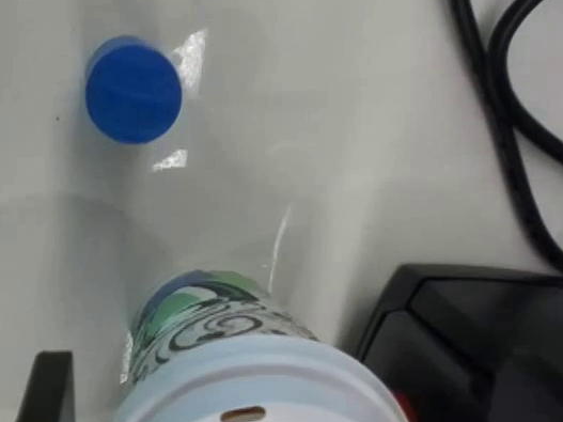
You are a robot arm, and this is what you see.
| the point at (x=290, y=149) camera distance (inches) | 12.4 |
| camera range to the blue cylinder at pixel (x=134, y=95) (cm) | 23.6 |
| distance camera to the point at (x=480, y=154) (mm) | 333 |
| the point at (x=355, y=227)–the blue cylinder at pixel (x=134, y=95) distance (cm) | 12.6 |
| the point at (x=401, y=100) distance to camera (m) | 0.319 |
